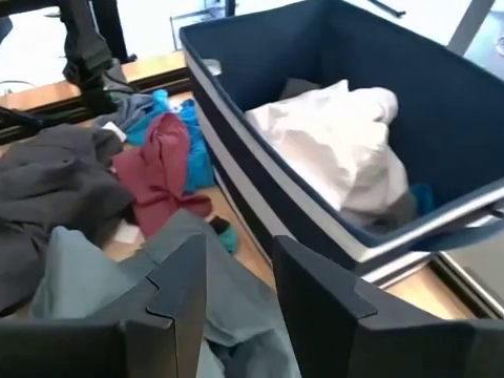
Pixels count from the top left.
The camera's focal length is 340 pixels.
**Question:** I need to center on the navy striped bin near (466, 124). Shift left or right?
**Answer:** right

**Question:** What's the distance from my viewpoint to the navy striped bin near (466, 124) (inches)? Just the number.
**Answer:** 16.2

